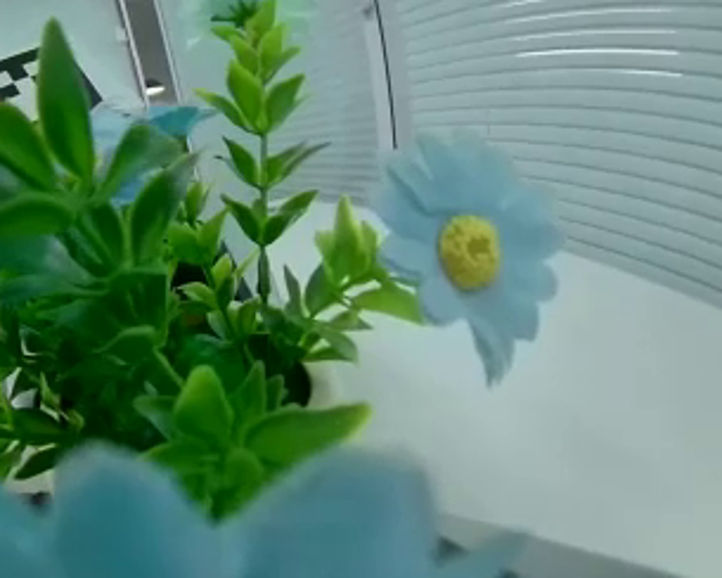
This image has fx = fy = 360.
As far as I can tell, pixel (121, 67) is 1.75 metres from the camera.
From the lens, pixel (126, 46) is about 1.73 metres away.
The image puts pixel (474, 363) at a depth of 0.23 metres.
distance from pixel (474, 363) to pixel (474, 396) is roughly 0.03 metres
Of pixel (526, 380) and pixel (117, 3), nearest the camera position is pixel (526, 380).
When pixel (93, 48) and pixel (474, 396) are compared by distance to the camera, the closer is pixel (474, 396).
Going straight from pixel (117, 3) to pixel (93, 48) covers 0.34 metres.
